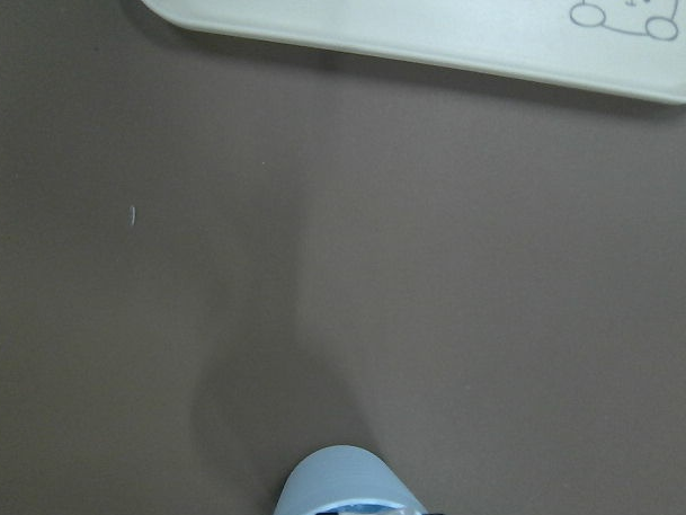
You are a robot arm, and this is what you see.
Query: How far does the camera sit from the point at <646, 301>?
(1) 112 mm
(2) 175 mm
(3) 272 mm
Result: (3) 272 mm
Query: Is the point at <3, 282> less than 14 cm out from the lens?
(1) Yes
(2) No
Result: (2) No
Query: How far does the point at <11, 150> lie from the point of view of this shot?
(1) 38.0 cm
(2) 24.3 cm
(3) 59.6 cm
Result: (2) 24.3 cm
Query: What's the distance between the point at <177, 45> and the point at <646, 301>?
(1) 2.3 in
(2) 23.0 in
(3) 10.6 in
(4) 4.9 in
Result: (3) 10.6 in
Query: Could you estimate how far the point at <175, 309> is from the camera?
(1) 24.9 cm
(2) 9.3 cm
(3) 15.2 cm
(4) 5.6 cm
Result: (1) 24.9 cm
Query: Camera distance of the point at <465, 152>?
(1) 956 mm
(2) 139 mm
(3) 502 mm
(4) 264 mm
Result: (4) 264 mm
